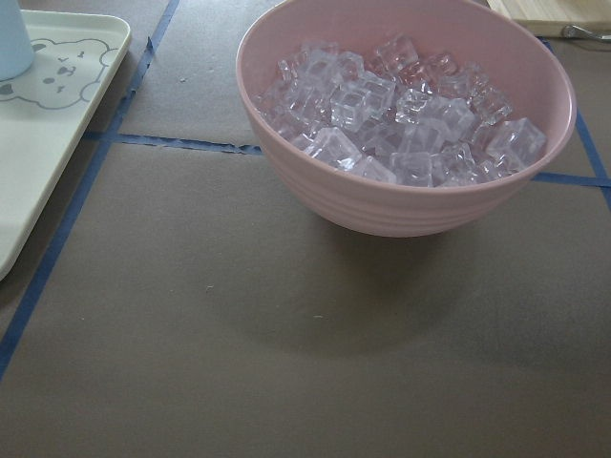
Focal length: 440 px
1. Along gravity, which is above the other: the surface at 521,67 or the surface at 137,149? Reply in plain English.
Of the surface at 521,67 and the surface at 137,149, the surface at 521,67 is higher.
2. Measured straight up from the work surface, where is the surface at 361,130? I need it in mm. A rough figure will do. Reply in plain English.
Relative to the work surface, the height of the surface at 361,130 is 56 mm.
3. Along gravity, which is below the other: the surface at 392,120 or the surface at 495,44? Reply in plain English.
Of the surface at 392,120 and the surface at 495,44, the surface at 392,120 is lower.
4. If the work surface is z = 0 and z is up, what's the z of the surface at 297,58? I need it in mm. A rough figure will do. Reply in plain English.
Relative to the work surface, the height of the surface at 297,58 is 69 mm.
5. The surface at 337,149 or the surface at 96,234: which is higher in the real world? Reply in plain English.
The one that's higher is the surface at 337,149.
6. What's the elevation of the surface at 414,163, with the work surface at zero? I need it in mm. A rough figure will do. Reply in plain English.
Relative to the work surface, the height of the surface at 414,163 is 69 mm.
